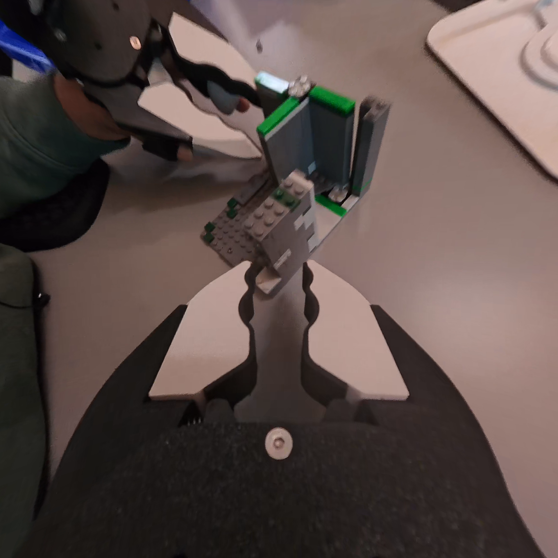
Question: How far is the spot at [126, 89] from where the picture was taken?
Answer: 16.4 centimetres

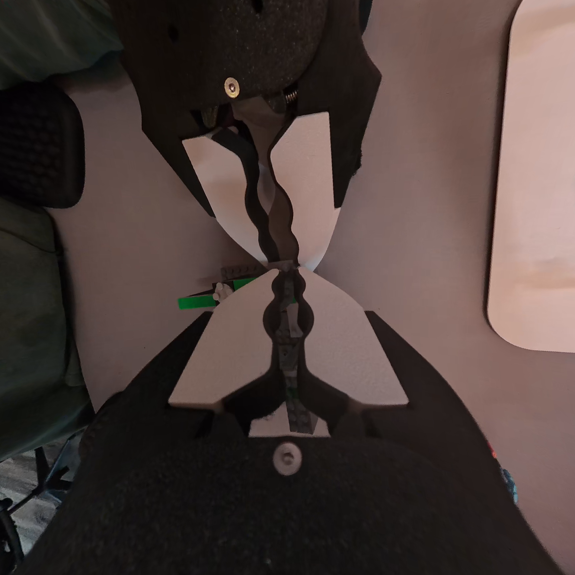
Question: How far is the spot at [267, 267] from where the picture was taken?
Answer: 15.5 centimetres

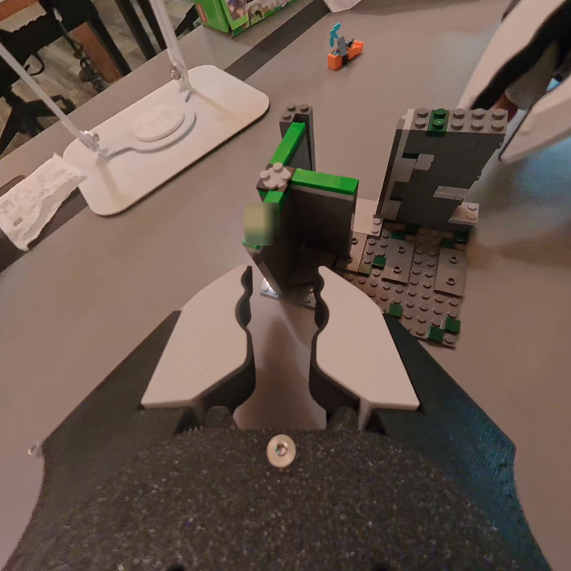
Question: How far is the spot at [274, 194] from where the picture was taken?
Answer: 11.9 centimetres

